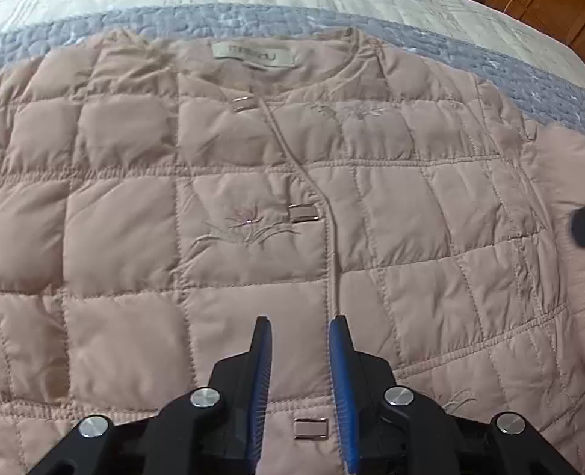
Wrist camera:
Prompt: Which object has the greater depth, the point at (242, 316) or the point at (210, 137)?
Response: The point at (210, 137).

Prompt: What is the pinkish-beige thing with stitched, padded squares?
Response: It is a quilted jacket.

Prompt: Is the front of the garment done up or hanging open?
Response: done up

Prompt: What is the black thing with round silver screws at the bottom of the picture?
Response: a robot gripper

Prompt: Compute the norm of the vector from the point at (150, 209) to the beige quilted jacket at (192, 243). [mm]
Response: About 30 mm.

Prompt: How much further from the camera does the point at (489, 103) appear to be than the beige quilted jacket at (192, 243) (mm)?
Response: About 110 mm.

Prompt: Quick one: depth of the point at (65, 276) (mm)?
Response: About 160 mm.

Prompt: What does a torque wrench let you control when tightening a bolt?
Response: how tight it gets

